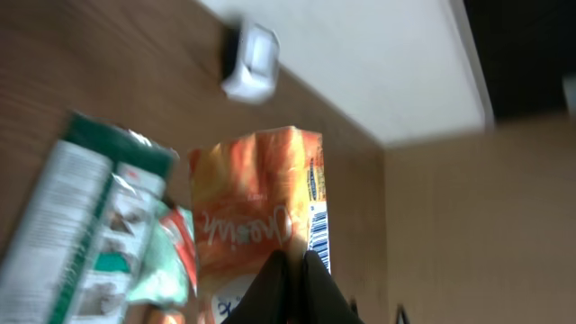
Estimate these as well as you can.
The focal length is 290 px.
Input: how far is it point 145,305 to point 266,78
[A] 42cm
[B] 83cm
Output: A
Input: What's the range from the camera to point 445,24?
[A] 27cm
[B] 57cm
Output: B
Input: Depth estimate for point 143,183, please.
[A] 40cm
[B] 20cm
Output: A
